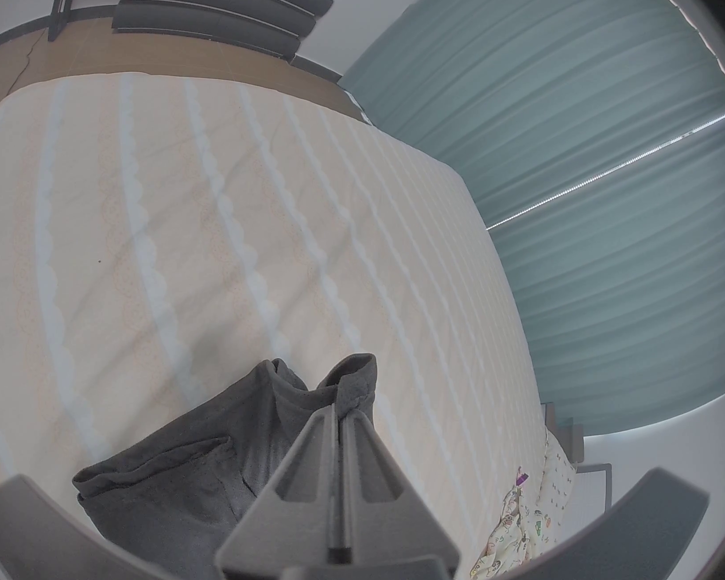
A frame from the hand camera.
the spot at (285, 178) camera depth	9.8 inches.
the spot at (428, 256) camera depth	17.1 inches.
the spot at (548, 276) camera depth	47.3 inches.
the spot at (432, 125) camera depth	54.5 inches.
the spot at (269, 130) camera depth	9.9 inches.
the spot at (228, 139) camera depth	8.0 inches.
